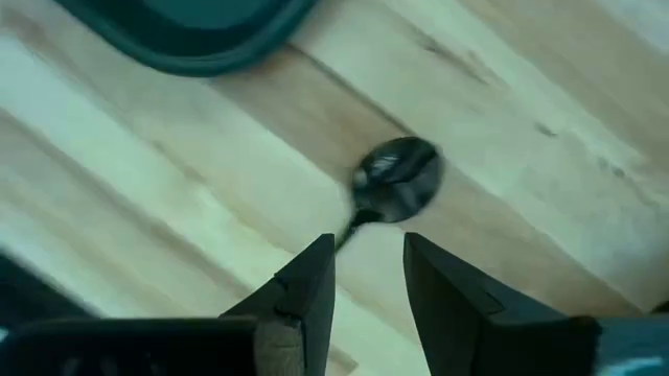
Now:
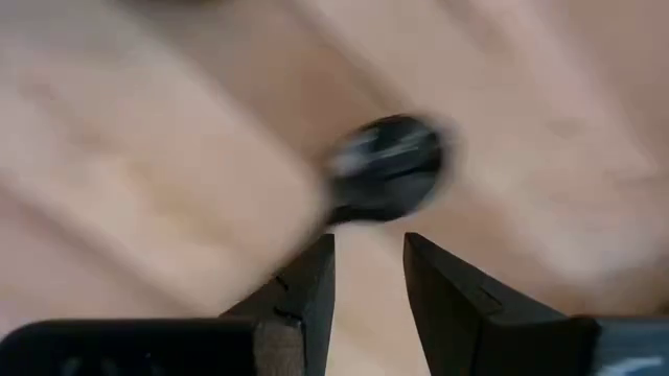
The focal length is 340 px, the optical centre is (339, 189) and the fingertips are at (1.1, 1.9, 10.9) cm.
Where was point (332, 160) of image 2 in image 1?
[355, 176]
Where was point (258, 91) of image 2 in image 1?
[300, 131]
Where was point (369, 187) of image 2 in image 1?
[383, 194]
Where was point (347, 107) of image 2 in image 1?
[363, 135]
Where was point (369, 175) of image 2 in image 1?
[378, 187]
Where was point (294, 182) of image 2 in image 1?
[328, 195]
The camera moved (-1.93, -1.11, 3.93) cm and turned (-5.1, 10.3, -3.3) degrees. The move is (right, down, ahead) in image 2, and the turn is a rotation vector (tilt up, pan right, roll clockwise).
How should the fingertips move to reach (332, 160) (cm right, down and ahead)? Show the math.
Same point in image 1: (355, 176)
Lens distortion: small
Without the rotation = (355, 176) rotated by (5.1, -10.3, 3.3) degrees = (295, 144)
Disparity in x = 295 - 332 = -37 px
Pixels from centre = 295 - 339 = -44 px
Depth = (focal length * move right - pixels from centre * move ahead) / disparity = (340 * (-1.93) - (-44) * 3.93) / (-37) = (-656.2 - (-172.92)) / (-37) = -483.28 / (-37) = 13.1 cm
Right of the camera = (x - centre x) * depth / focal length = (332 - 339) * 13.1 / 340 = -0.3 cm
Down from the camera = (y - centre y) * depth / focal length = (160 - 189) * 13.1 / 340 = -1.1 cm
Offset = (right, down, depth) - fingertips = (-0.3, -1.1, 13.1) - (1.1, 1.9, 10.9) = (-1.4, -3.0, 2.2) cm
Between the fingers? no
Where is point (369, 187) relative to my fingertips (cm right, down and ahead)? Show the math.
Same point in image 1: (383, 194)
Lens distortion: small
Without the rotation = (383, 194) rotated by (5.1, -10.3, 3.3) degrees = (322, 164)
Disparity in x = 322 - 369 = -47 px
Pixels from centre = 322 - 339 = -17 px
Depth = (focal length * move right - pixels from centre * move ahead) / disparity = (340 * (-1.93) - (-17) * 3.93) / (-47) = (-656.2 - (-66.81)) / (-47) = -589.39 / (-47) = 12.5 cm
Right of the camera = (x - centre x) * depth / focal length = (369 - 339) * 12.5 / 340 = 1.1 cm
Down from the camera = (y - centre y) * depth / focal length = (187 - 189) * 12.5 / 340 = -0.1 cm
Offset = (right, down, depth) - fingertips = (1.1, -0.1, 12.5) - (1.1, 1.9, 10.9) = (0.0, -2.0, 1.6) cm
Between the fingers? no
